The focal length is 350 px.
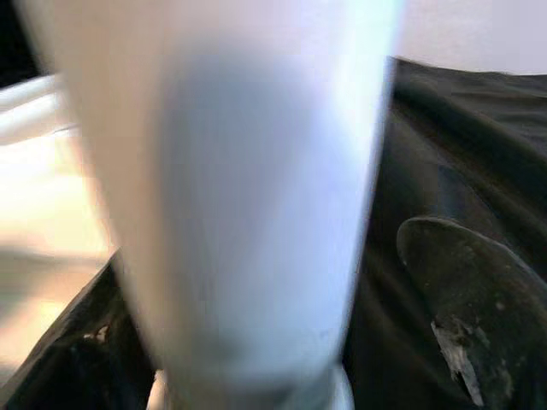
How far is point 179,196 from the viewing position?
68 millimetres

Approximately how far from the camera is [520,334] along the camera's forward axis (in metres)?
0.060

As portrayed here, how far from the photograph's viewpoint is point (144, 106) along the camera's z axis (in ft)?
0.229

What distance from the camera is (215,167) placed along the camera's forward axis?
6.8 cm

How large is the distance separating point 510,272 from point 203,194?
62mm

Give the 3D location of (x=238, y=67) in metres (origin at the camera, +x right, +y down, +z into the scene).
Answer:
(-0.007, -0.027, 0.069)

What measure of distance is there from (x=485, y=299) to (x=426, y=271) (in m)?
0.017

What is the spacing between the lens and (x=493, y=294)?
0.220ft

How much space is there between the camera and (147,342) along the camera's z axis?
7.0 cm

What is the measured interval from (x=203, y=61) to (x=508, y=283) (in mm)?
72

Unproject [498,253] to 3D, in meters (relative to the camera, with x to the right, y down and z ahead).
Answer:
(0.047, 0.011, 0.072)

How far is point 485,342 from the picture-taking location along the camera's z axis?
6.6cm

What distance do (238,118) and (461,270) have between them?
0.190ft

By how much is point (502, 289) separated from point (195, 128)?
0.066 metres

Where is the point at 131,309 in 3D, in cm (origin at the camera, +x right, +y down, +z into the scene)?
(-2.8, 2.1, 6.7)

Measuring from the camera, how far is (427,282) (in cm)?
8.3

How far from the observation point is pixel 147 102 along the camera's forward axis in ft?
0.226

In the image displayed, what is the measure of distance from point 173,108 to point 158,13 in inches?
0.77
